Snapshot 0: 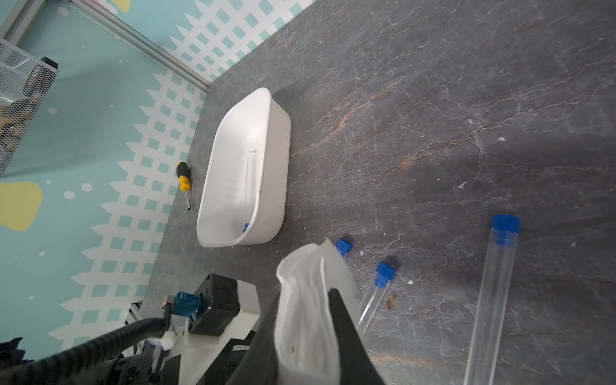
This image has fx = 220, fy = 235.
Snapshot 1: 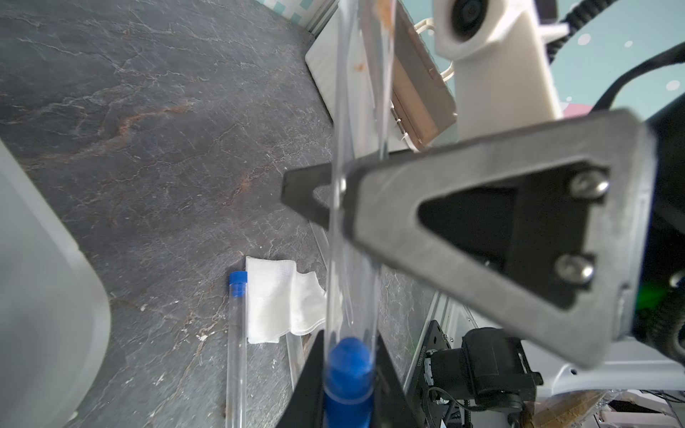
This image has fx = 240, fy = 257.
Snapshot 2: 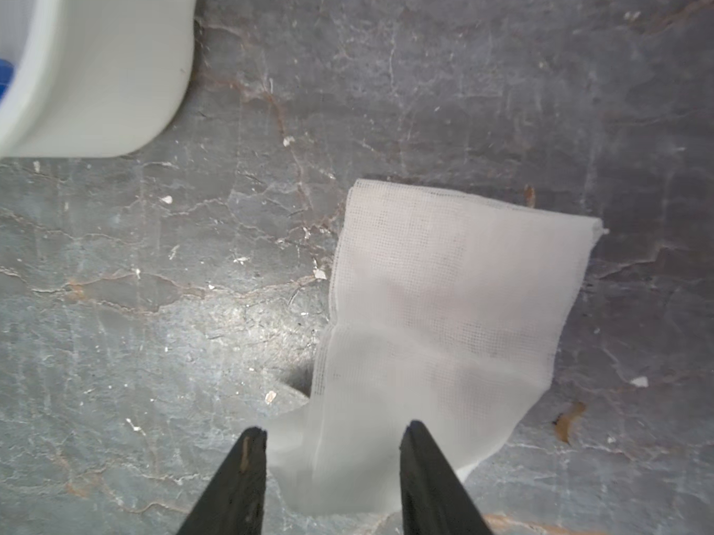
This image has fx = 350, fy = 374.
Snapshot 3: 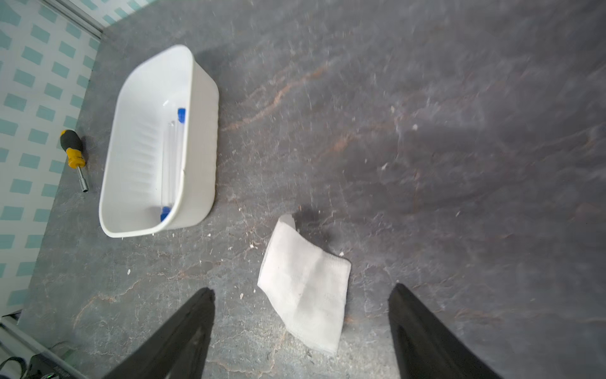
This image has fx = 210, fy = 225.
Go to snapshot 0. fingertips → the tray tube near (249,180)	34.6cm.
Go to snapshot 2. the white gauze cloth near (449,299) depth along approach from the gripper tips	4.4cm.
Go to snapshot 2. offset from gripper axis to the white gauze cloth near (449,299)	4.2cm right, then 1.9cm up.
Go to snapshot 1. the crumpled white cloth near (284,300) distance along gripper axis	11.5cm.
